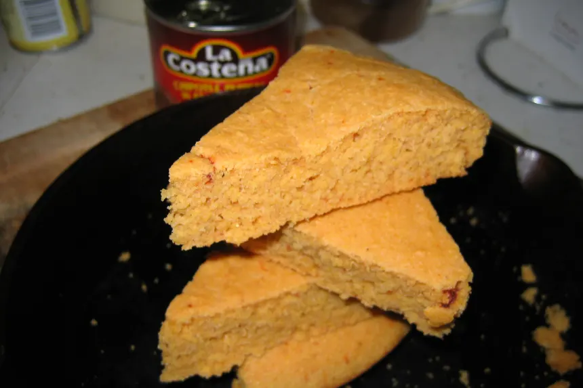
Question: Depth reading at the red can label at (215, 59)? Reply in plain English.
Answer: Around 13.4 inches.

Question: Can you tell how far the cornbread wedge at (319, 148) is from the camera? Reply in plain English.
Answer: About 11.4 inches.

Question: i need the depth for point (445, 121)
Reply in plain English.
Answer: It's about 12.2 inches away.

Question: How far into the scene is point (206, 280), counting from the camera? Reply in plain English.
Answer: The depth is 12.5 inches.

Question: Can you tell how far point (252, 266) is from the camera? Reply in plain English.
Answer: Maybe 12.7 inches.

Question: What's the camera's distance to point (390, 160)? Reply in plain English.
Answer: I'd estimate 12.2 inches.

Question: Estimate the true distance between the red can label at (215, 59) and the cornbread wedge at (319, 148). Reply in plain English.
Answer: Somewhere around 3.1 inches.

